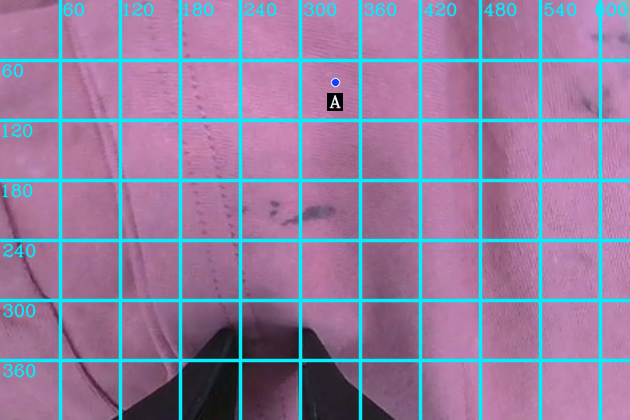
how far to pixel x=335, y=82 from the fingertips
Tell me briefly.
The gap from the gripper tips to pixel x=335, y=82 is around 0.06 m.
